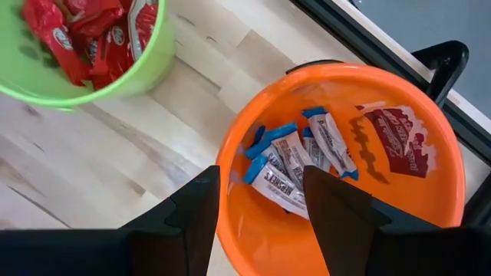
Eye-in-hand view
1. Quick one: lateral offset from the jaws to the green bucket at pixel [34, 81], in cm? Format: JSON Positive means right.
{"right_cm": -17.7}
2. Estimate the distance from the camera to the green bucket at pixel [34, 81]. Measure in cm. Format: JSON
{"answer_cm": 19.7}
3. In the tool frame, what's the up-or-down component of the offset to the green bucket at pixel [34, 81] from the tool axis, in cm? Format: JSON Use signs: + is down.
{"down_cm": -2.8}
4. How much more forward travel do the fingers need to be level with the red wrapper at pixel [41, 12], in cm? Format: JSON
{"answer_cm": 14.0}
